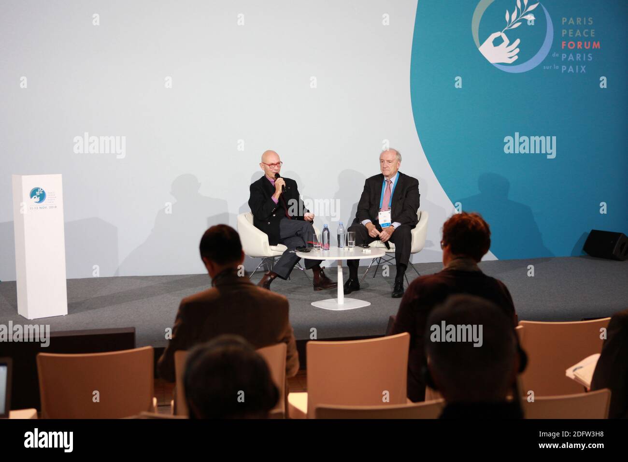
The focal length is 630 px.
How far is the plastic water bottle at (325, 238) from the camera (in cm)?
544.1
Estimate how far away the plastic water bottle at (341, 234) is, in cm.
543.0
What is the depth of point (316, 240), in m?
5.484
